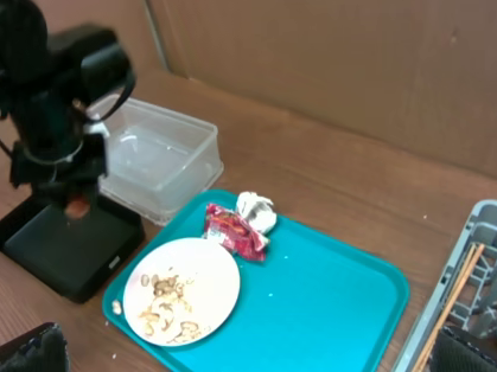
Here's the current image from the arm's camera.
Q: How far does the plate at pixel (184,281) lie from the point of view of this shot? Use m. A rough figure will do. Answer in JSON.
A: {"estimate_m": 0.62}
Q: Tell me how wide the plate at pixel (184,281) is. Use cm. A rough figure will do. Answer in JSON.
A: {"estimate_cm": 19}
